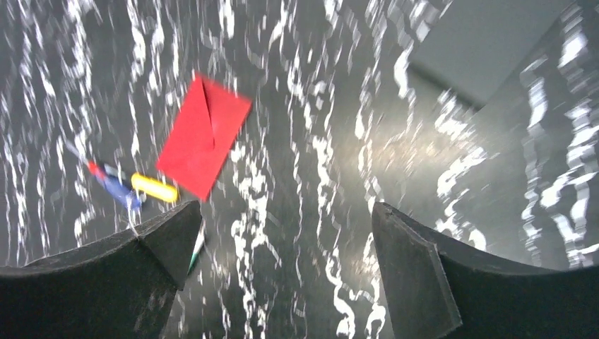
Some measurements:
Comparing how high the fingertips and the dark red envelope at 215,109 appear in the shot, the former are lower.
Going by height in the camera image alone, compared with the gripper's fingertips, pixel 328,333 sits lower.
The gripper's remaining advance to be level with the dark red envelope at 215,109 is 28.8 cm.
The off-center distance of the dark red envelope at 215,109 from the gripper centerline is 11.6 cm left.
